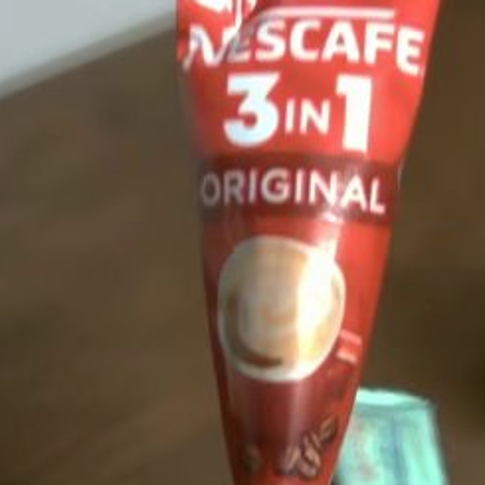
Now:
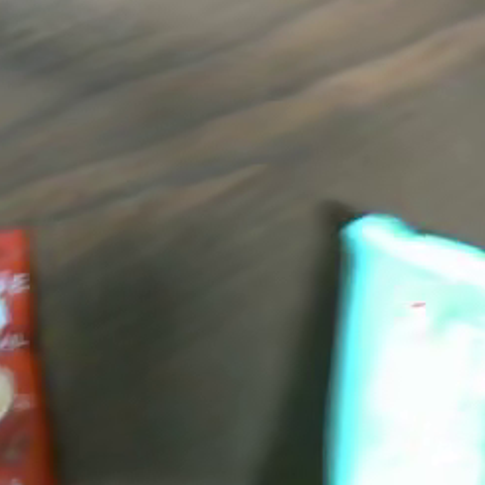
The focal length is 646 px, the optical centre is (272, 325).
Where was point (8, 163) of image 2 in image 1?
[139, 399]
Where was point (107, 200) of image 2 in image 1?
[192, 407]
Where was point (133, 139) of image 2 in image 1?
[195, 376]
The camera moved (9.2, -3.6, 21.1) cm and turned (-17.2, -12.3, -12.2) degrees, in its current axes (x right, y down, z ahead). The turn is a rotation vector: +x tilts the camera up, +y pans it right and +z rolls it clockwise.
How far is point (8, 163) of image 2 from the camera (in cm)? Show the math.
In image 1: (139, 399)
Lens distortion: small
Without the rotation = (139, 399) rotated by (17.2, 12.3, 12.2) degrees = (287, 190)
Disparity in x = 287 - 8 = 279 px
Pixels from centre = 287 - 272 = 15 px
Depth = (focal length * move right - pixels from centre * move ahead) / disparity = (646 * 9.2 - 15 * 21.1) / 279 = (5943.2 - 316.5) / 279 = 5626.7 / 279 = 20.2 cm
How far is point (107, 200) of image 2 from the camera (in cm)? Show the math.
In image 1: (192, 407)
Lens distortion: small
Without the rotation = (192, 407) rotated by (17.2, 12.3, 12.2) degrees = (336, 208)
Disparity in x = 336 - 107 = 229 px
Pixels from centre = 336 - 272 = 64 px
Depth = (focal length * move right - pixels from centre * move ahead) / disparity = (646 * 9.2 - 64 * 21.1) / 229 = (5943.2 - 1350.4) / 229 = 4592.8 / 229 = 20.1 cm
